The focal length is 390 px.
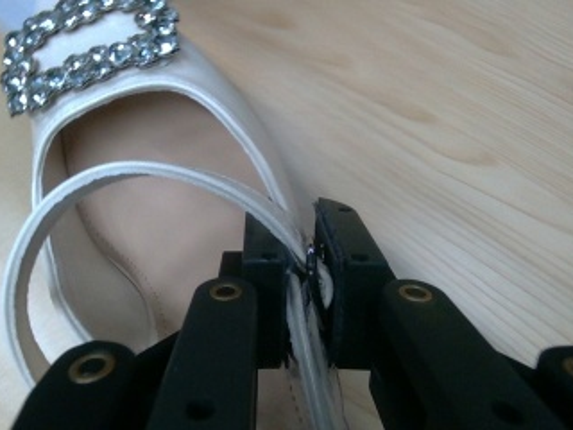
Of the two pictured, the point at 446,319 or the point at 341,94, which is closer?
the point at 446,319

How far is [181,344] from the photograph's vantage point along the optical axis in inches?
2.33

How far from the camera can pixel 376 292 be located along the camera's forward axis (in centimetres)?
8.1

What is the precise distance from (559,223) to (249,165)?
0.450 ft

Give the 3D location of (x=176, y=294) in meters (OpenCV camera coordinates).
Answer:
(-0.044, 0.032, 0.151)

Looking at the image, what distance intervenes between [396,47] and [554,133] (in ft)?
0.28

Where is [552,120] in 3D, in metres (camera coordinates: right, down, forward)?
(0.125, -0.045, 0.193)

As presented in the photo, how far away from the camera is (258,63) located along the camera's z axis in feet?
0.62

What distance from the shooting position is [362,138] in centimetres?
18.2

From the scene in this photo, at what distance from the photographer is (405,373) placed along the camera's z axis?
0.06 m

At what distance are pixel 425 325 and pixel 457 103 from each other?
15.5cm

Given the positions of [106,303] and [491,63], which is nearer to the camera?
[106,303]

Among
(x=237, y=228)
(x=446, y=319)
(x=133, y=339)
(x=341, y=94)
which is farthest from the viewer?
(x=341, y=94)

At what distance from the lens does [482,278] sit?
6.59 inches

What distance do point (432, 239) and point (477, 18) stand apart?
0.403 ft

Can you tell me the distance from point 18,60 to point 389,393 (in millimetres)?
174

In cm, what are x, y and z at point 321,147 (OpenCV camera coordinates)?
(1.6, -3.1, 17.9)

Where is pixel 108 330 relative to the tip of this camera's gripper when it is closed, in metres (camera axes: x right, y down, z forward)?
(-0.063, 0.032, 0.018)

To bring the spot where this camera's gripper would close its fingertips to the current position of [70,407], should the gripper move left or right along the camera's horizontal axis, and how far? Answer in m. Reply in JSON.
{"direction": "left", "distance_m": 0.029}

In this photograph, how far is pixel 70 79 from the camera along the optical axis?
0.468 feet

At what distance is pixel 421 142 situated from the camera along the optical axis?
0.603 ft

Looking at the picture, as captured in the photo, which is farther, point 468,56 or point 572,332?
point 468,56

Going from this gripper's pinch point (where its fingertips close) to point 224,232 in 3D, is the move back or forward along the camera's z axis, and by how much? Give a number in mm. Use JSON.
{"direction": "forward", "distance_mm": 44}

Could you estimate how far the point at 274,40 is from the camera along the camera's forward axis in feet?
0.64

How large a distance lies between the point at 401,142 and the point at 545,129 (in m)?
0.07

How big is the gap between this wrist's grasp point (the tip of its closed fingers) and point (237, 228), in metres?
0.05

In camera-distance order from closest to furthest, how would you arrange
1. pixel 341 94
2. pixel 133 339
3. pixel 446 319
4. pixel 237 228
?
pixel 446 319, pixel 133 339, pixel 237 228, pixel 341 94
